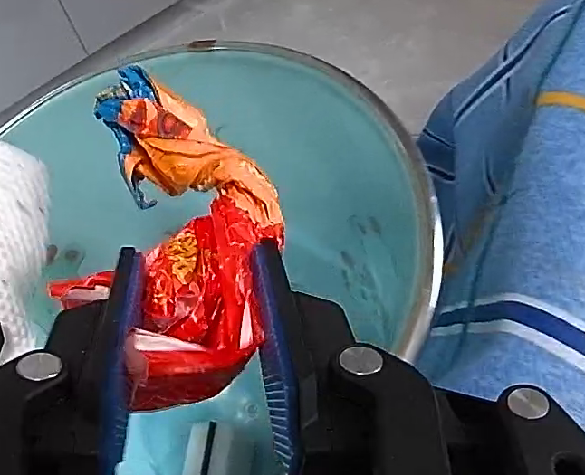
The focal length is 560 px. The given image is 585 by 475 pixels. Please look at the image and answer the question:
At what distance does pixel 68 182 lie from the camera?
27.9 cm

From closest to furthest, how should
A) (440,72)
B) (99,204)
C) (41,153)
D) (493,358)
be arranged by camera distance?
(493,358), (41,153), (99,204), (440,72)

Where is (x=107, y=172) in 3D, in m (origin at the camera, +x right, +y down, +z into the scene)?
(-0.100, -0.034, 0.290)

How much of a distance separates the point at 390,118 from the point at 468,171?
12.3 cm

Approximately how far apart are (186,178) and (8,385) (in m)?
0.101

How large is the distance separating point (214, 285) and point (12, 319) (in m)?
0.086

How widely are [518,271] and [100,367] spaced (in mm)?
112

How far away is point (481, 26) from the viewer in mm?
1110

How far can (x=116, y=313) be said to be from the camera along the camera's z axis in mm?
99

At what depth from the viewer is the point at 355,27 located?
1.177m

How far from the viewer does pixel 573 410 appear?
11.9 cm

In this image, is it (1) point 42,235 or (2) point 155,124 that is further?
(1) point 42,235

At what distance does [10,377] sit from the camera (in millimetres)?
76

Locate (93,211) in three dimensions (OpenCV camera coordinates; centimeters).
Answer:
(-11.1, -1.3, 30.1)

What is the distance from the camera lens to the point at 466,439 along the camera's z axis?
0.078 metres

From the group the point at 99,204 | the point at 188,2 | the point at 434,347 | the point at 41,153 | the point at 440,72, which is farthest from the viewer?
the point at 188,2

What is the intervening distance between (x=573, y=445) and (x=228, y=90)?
0.751 feet

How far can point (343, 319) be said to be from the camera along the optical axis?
10.1 cm

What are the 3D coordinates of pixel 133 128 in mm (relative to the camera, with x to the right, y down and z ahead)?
(-52, -35, 175)

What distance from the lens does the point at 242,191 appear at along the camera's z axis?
5.99 inches

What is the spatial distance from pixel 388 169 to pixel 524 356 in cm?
9.3

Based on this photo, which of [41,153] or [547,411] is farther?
[41,153]

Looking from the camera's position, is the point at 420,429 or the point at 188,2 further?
the point at 188,2
